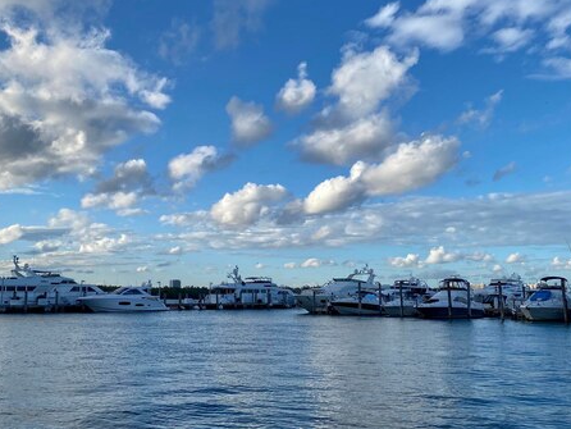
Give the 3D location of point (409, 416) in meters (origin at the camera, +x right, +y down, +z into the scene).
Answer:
(4.52, 7.45, 23.35)

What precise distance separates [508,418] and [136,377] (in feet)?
63.7

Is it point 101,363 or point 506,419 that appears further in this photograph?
point 101,363

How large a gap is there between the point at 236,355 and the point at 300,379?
13875 millimetres

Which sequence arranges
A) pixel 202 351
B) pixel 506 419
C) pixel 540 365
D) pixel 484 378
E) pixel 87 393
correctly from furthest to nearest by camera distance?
pixel 202 351 → pixel 540 365 → pixel 484 378 → pixel 87 393 → pixel 506 419

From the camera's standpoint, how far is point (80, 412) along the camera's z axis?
23.6 meters

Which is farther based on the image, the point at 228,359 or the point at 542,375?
the point at 228,359

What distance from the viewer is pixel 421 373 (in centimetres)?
3635

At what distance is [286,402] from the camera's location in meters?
26.1

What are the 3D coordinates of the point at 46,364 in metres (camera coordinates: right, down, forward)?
(-15.55, 9.79, 40.04)

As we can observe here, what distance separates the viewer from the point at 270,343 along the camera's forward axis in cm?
5844

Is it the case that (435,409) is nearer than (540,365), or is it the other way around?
(435,409)

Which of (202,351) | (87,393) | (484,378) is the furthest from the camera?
(202,351)

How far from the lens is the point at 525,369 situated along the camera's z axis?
38.5 meters

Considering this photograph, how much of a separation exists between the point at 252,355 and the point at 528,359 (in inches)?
763

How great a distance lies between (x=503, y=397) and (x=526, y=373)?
32.0 ft

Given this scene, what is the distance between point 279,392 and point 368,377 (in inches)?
300

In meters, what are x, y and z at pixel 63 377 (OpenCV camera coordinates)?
(-12.13, 8.91, 33.64)

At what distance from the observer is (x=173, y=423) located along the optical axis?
2187 cm

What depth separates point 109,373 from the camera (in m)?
35.5

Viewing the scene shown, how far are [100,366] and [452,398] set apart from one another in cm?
2191

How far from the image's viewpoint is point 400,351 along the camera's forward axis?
50849 mm

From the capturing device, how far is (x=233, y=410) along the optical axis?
954 inches
